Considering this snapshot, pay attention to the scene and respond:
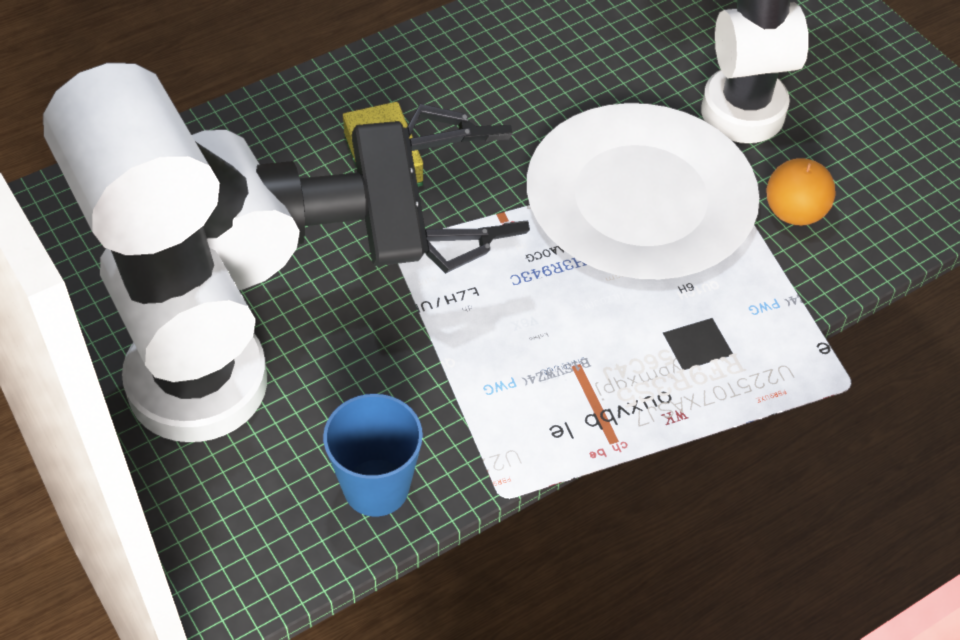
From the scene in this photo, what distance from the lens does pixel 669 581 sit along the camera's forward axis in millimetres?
2136

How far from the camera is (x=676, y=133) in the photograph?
1.61 metres

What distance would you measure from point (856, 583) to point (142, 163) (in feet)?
4.74

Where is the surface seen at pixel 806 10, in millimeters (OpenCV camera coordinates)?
(400, -379, 1751)

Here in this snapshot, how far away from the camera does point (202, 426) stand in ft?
4.41

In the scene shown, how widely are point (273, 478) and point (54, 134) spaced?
39.8 centimetres

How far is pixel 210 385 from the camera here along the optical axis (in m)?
1.35

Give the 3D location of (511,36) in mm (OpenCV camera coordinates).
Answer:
(38, -339, 1710)

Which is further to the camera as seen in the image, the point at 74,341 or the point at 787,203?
the point at 787,203

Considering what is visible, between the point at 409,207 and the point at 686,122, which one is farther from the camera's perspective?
the point at 686,122

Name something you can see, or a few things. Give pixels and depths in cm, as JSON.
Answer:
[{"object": "cup", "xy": [373, 450], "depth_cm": 134.8}]

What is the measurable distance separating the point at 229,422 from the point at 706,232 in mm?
543

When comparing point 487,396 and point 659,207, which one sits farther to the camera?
point 659,207

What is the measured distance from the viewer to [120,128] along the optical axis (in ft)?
3.56

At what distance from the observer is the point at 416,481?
135.0 centimetres

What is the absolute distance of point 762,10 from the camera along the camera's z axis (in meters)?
1.50

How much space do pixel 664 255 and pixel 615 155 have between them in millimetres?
153

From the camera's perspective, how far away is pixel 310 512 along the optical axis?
1.33 metres
